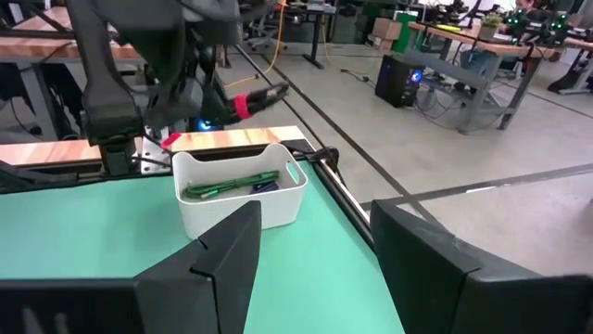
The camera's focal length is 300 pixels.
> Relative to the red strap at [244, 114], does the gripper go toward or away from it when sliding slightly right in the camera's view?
away from
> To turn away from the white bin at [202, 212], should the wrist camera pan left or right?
right
